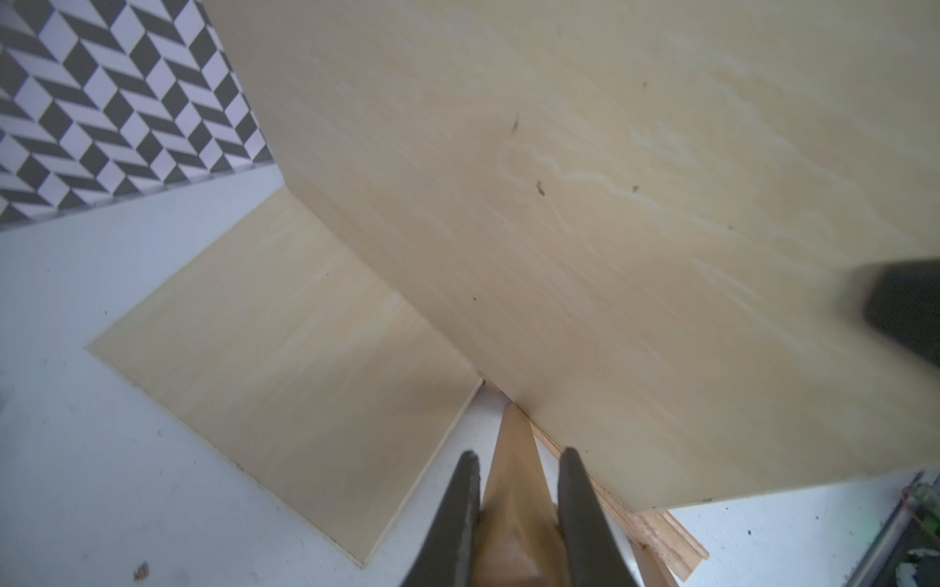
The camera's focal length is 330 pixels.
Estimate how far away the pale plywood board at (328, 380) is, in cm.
33.9
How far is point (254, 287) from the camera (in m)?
0.34
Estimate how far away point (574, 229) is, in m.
0.12
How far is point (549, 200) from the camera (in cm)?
12.4
